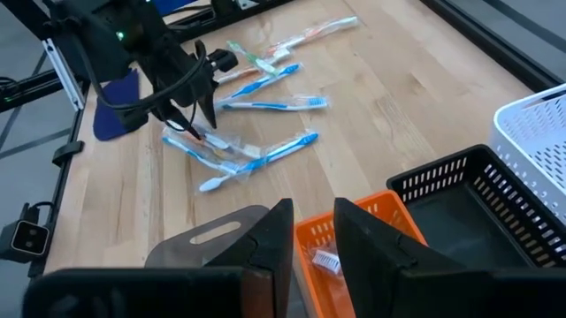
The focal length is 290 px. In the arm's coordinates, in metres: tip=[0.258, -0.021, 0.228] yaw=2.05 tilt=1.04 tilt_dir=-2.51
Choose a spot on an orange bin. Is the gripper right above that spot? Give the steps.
Orange bin: at (332, 295)
Going straight down, the gripper lands at: (353, 312)
Gap right in the picture ~ -0.019 m
Gap up in the picture ~ 0.016 m
Picture right, in the arm's axes = (cos(yaw), sin(yaw)) = (cos(2.05), sin(2.05)) = (-0.461, 0.887)
Picture up, in the arm's axes = (-sin(yaw), cos(yaw)) = (-0.887, -0.461)
Move = gap right * picture right + gap up * picture up = -0.019 * (-0.461, 0.887) + 0.016 * (-0.887, -0.461) = (-0.005, -0.024) m
New position = tip + move = (0.258, -0.021) + (-0.005, -0.024) = (0.253, -0.045) m
Length of the move = sqrt((-0.005)**2 + (-0.024)**2) = 0.025 m
Lined up (within 0.02 m)? 0.025 >= 0.02, so no
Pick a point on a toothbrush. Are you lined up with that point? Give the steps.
Toothbrush: at (325, 259)
Going straight down, the gripper lands at: (353, 312)
Gap right in the picture ~ -0.019 m
Gap up in the picture ~ 0.045 m
Picture right, in the arm's axes = (cos(yaw), sin(yaw)) = (cos(2.05), sin(2.05)) = (-0.461, 0.887)
Picture up, in the arm's axes = (-sin(yaw), cos(yaw)) = (-0.887, -0.461)
Move = gap right * picture right + gap up * picture up = -0.019 * (-0.461, 0.887) + 0.045 * (-0.887, -0.461) = (-0.031, -0.038) m
New position = tip + move = (0.258, -0.021) + (-0.031, -0.038) = (0.227, -0.059) m
Length of the move = sqrt((-0.031)**2 + (-0.038)**2) = 0.049 m
Lined up (within 0.02 m)? 0.049 >= 0.02, so no
